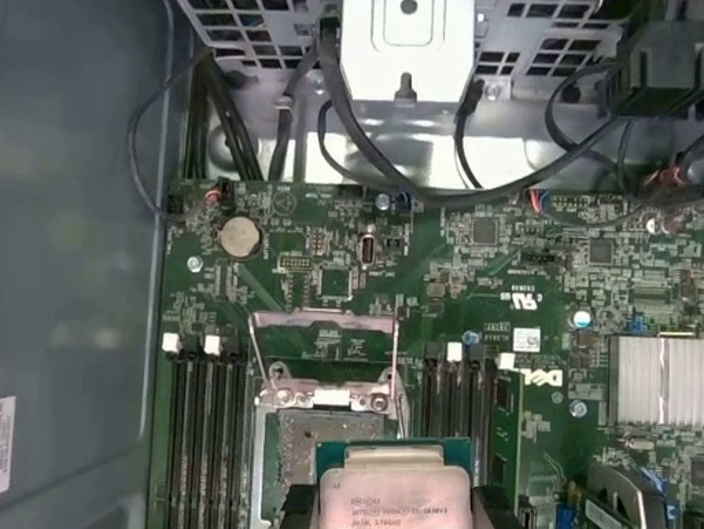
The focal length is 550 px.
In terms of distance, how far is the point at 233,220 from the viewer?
0.276 meters

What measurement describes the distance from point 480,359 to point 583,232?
3.32 inches

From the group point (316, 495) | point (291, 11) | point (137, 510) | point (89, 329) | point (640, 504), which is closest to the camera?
point (316, 495)

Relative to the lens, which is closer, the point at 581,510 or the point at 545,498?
the point at 581,510

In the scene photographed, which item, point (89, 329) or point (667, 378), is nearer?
point (89, 329)

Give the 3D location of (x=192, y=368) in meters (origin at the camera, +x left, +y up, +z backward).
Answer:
(0.079, -0.052, -0.268)

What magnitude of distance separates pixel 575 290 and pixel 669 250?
0.167 feet

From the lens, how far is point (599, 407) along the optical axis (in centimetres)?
25.9

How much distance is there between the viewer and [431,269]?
0.273 m

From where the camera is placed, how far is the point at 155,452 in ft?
0.881

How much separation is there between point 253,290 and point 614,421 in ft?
0.613

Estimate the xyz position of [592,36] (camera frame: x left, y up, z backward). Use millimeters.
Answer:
(-108, 102, -246)

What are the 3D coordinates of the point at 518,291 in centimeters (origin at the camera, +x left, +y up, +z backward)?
(-8.2, -1.4, -26.8)

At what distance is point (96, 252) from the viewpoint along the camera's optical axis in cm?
22.3

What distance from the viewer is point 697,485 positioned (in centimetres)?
25.1

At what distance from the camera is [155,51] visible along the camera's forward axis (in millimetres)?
272

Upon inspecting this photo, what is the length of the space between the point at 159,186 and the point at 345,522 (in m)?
0.195

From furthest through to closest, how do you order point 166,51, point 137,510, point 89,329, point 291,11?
point 166,51 > point 137,510 > point 291,11 > point 89,329

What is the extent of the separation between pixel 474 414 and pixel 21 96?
0.724ft

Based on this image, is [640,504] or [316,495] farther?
[640,504]

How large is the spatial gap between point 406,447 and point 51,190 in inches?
5.79

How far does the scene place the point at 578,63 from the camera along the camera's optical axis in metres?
0.271

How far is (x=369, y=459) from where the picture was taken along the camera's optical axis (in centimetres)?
15.7
